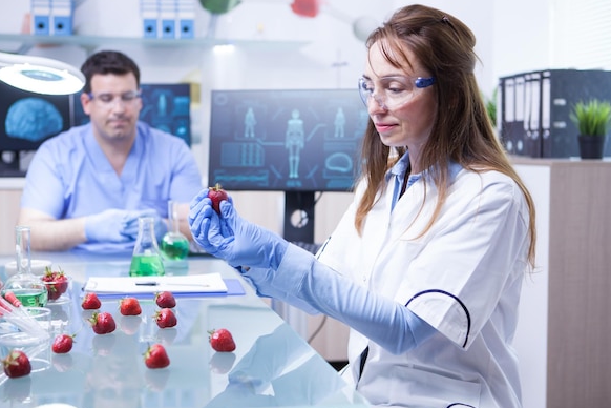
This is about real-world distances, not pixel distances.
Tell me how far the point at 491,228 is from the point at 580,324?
155 centimetres

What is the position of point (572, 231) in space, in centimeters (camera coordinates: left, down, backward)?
(-91, 9, -288)

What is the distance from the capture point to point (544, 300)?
9.54 ft

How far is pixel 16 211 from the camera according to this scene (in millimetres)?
3950

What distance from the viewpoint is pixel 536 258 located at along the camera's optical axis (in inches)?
116

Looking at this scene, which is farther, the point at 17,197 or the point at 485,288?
the point at 17,197

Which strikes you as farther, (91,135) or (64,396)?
(91,135)

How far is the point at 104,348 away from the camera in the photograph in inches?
56.6

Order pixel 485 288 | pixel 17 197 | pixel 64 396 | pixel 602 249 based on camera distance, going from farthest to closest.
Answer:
pixel 17 197 > pixel 602 249 > pixel 485 288 > pixel 64 396

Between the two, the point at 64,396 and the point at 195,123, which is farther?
the point at 195,123

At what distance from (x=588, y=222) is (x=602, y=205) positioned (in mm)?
76

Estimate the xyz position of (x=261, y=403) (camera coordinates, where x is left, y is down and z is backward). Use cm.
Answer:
(6, 27, -116)

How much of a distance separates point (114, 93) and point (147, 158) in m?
0.28

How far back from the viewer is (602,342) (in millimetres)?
2924

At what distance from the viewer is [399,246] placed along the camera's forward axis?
1.66 meters

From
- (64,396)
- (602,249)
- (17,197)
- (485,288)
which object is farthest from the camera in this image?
(17,197)

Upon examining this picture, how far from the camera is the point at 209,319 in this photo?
5.53ft

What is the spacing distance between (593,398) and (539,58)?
1.70 metres

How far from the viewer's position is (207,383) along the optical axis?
4.06 ft

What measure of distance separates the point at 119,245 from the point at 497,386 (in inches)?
65.1

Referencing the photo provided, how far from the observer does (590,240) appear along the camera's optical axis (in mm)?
2887

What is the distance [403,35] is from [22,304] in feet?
3.02

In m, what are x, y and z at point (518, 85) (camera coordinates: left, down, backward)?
(-0.83, -0.46, -3.32)
